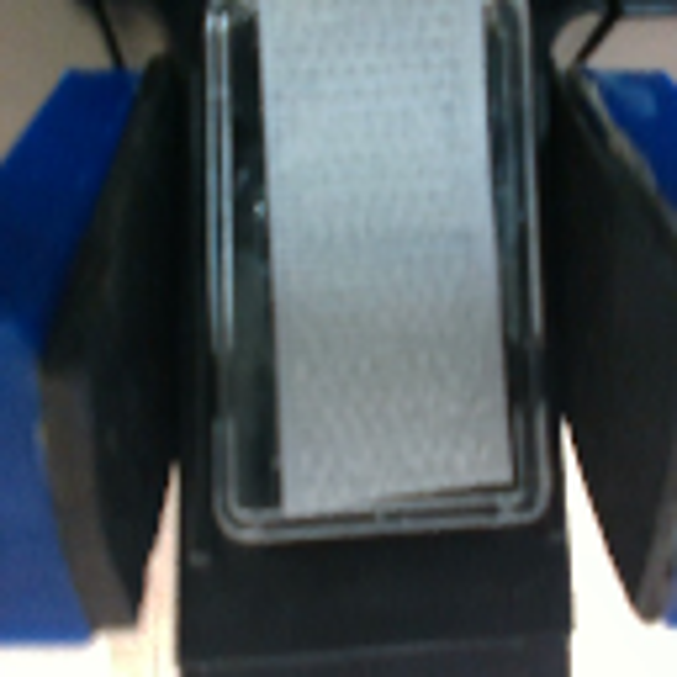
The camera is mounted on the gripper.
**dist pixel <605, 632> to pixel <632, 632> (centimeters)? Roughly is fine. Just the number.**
1

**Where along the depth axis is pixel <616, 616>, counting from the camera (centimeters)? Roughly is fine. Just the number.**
22

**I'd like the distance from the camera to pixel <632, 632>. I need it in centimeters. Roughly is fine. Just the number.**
22

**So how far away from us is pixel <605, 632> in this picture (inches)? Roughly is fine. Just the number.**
9

